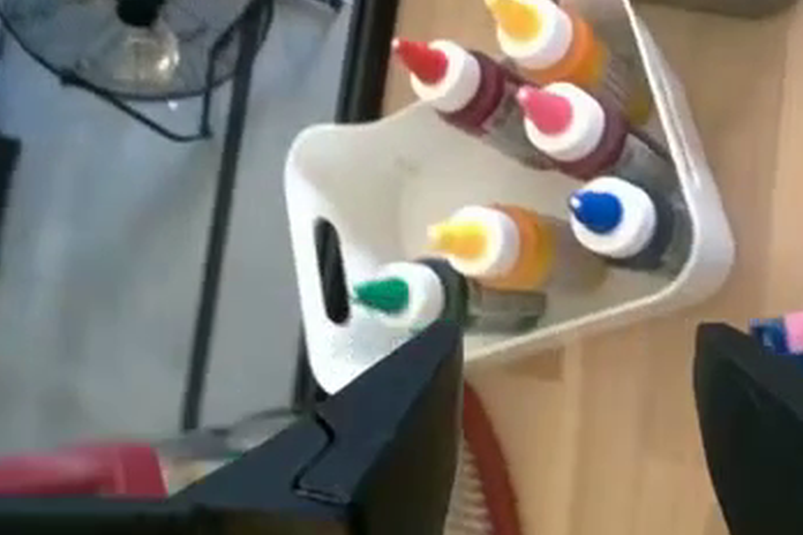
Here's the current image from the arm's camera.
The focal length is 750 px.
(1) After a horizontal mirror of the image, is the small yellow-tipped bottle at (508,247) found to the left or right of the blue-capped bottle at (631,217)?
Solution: Right.
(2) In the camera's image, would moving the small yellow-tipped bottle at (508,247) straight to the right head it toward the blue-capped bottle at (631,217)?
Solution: Yes.
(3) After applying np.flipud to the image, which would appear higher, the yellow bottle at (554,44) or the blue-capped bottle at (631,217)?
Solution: The blue-capped bottle.
